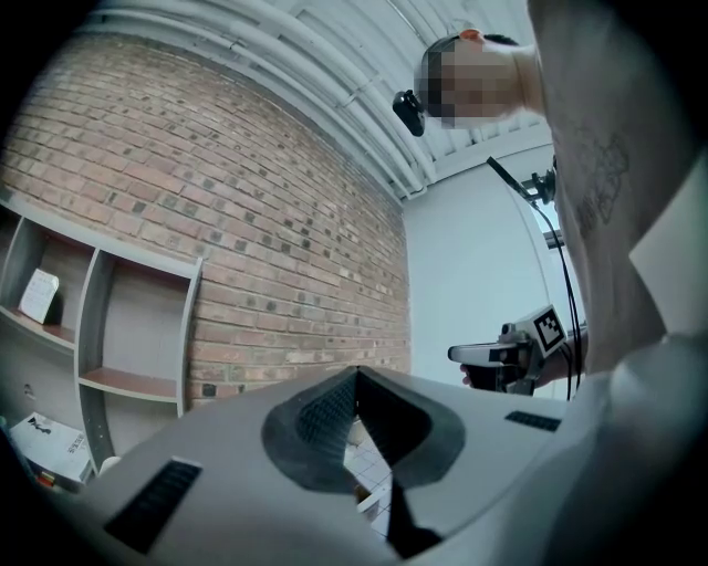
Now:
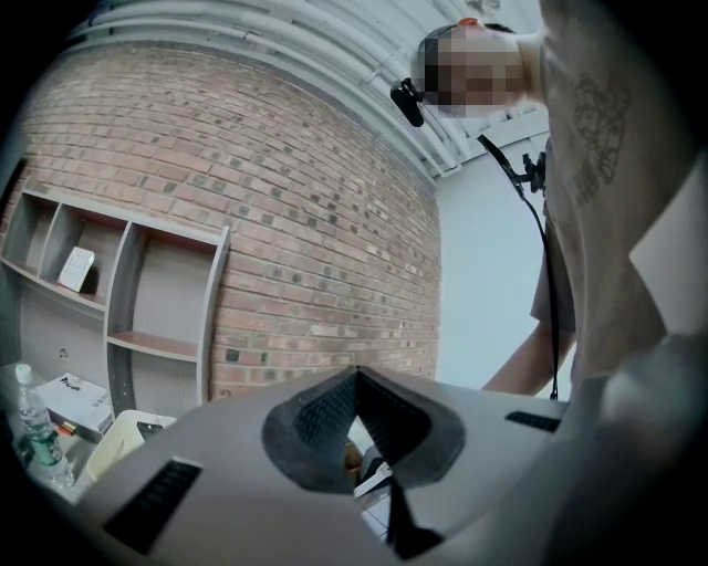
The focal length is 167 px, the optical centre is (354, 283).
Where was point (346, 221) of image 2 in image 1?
[319, 246]
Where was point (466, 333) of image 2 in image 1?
[436, 345]
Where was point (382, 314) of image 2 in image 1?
[356, 335]
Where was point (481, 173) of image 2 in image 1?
[447, 194]
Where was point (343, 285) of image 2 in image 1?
[317, 310]
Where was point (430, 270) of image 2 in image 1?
[399, 288]
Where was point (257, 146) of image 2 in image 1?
[231, 167]
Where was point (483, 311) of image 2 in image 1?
[451, 324]
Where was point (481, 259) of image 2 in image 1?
[446, 276]
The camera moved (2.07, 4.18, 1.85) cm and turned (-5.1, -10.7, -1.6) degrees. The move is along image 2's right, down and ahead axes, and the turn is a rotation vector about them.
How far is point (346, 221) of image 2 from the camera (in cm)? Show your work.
In image 1: (319, 246)
Lens distortion: small
Corrected for the turn = (319, 246) rotated by (5.1, 10.7, 1.6) degrees = (352, 230)
Parallax in y = 230 - 221 = 9 px, too small to triangulate
Depth by eye ≈ 75.6 cm
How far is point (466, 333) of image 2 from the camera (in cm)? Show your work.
In image 1: (436, 345)
Lens distortion: too large to triangulate
Depth by eye ≈ 109.2 cm
